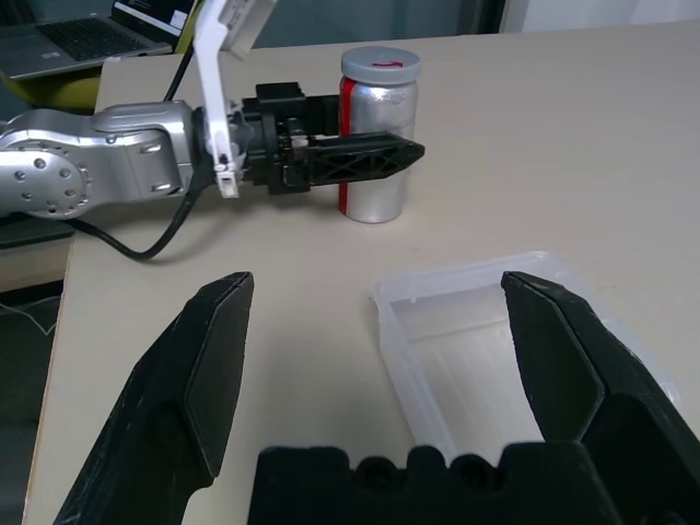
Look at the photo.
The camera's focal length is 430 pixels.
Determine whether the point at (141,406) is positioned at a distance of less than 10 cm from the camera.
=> yes
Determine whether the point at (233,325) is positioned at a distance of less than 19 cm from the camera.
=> yes
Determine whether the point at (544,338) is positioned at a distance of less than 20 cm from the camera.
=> yes
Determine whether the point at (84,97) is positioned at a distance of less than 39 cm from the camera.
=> no
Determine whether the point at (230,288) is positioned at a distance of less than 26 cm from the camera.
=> yes
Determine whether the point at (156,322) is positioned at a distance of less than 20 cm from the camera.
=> no
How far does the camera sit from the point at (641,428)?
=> ~7.3 cm
